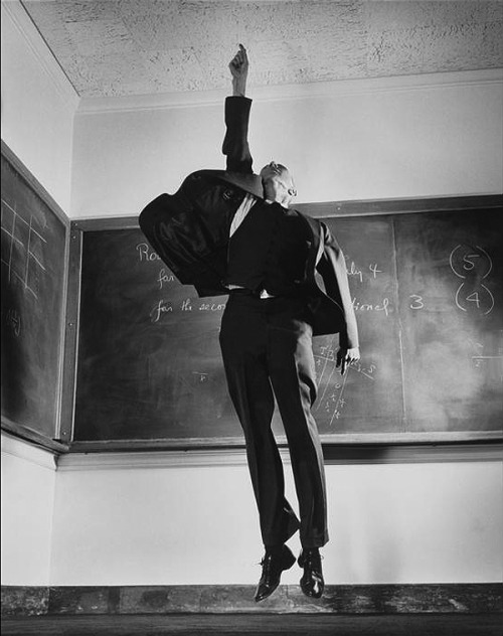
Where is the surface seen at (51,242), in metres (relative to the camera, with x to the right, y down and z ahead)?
(-1.04, -0.39, 4.48)

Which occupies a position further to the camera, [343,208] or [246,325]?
[343,208]

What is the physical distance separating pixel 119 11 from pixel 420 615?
10.1ft

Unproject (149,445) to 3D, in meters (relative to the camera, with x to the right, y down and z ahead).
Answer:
(-0.51, 0.64, 4.34)

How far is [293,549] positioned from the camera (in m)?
4.18

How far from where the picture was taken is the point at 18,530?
13.0 feet

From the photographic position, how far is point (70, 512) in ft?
14.3

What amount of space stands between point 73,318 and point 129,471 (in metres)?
0.87

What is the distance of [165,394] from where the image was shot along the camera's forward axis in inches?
175

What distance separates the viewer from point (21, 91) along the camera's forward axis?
4.22 meters

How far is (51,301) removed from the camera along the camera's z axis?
14.6 feet

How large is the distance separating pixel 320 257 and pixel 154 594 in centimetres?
191

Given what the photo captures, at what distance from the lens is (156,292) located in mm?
4605

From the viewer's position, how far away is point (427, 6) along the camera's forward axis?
4.20 metres

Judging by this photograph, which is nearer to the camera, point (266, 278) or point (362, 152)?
point (266, 278)

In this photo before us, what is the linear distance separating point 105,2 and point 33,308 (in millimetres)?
1514

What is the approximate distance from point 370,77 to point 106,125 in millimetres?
1500

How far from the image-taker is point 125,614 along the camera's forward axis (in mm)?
4078

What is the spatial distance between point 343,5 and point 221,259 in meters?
1.56

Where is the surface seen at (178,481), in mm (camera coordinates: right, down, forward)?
(-367, 822, 4340)

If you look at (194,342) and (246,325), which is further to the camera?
(194,342)
